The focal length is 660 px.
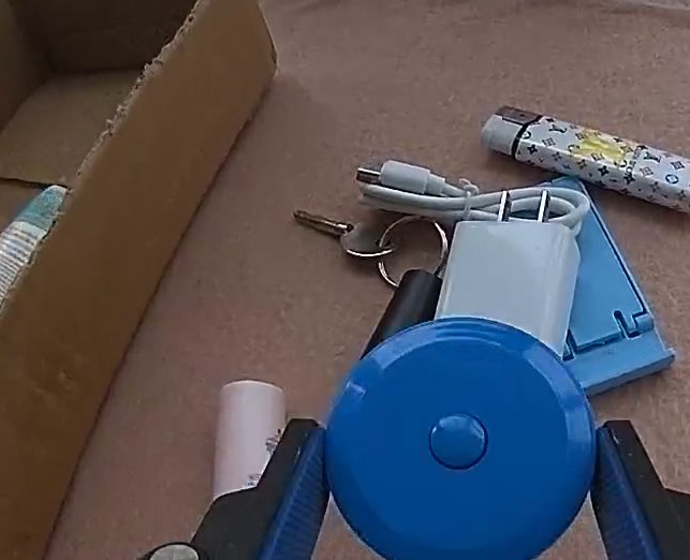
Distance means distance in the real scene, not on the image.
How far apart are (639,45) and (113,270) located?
0.224m

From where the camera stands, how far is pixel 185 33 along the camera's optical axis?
21.1 centimetres

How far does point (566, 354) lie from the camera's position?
0.182 meters

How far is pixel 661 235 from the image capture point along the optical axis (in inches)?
7.78

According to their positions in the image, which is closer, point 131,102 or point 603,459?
point 603,459

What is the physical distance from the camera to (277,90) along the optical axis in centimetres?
28.3

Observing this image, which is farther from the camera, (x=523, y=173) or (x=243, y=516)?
(x=523, y=173)

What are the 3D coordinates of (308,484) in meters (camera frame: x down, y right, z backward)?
(0.032, -0.006, -0.102)

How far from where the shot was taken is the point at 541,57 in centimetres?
25.7

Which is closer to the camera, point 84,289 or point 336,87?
point 84,289

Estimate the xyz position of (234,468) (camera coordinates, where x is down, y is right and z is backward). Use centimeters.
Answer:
(5.1, -3.1, -17.4)

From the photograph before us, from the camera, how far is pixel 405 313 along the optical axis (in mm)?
190

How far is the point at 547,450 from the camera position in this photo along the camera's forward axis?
0.102 metres

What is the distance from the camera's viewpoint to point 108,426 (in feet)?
0.695

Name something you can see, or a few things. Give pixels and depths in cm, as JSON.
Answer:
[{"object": "round blue tape measure", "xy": [460, 454], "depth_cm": 10.3}, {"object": "patterned stick", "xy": [600, 164], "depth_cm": 20.5}, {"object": "open cardboard box", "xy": [155, 186], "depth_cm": 21.8}, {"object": "pale tube", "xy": [246, 448], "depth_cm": 17.6}, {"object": "blue stand", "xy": [611, 314], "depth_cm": 18.3}]

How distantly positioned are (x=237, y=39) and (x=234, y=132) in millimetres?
38

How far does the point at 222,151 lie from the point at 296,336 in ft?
0.286
